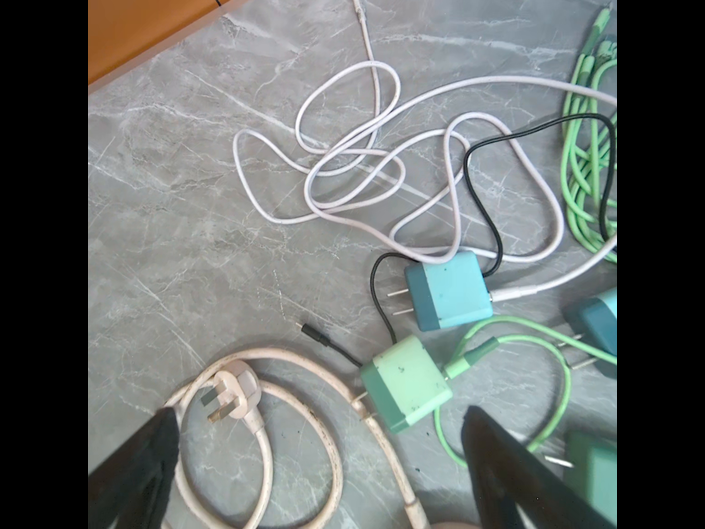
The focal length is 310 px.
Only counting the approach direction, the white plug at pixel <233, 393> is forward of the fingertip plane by 10 cm.
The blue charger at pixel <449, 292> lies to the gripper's right.
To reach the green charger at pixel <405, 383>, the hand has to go right.
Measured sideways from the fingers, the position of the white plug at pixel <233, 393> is 6 cm left.
